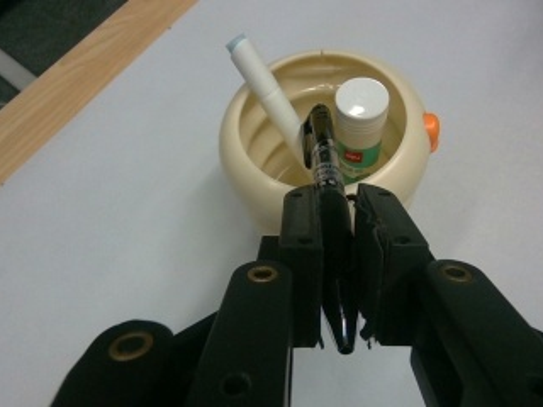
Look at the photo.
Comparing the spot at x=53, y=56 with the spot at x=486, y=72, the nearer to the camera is the spot at x=486, y=72.
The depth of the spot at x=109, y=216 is 28 cm.
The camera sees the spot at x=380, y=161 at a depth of 21 cm.
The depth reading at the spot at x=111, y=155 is 31 cm.
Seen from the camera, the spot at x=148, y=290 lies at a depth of 25 cm.
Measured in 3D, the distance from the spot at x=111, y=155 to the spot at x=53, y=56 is 130 cm.
